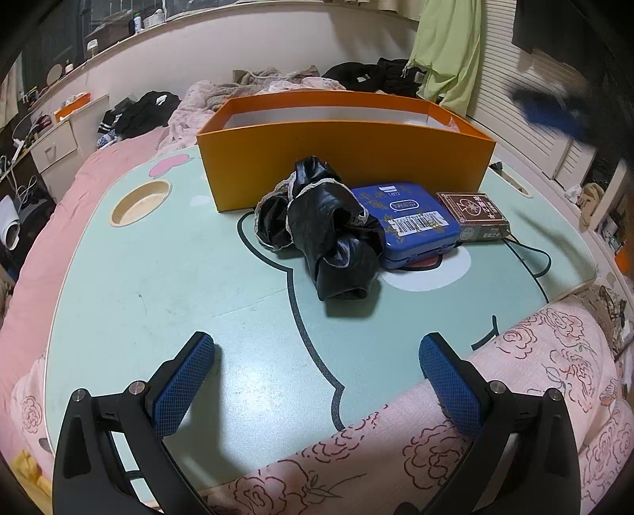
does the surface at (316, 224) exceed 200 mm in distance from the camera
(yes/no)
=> no
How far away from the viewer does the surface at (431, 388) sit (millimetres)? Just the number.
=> 86
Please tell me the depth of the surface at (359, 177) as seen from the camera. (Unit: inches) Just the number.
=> 6.9
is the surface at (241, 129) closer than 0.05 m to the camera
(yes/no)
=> no
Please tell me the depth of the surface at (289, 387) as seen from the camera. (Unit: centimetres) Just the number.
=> 10.2
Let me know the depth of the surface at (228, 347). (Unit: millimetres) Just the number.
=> 115
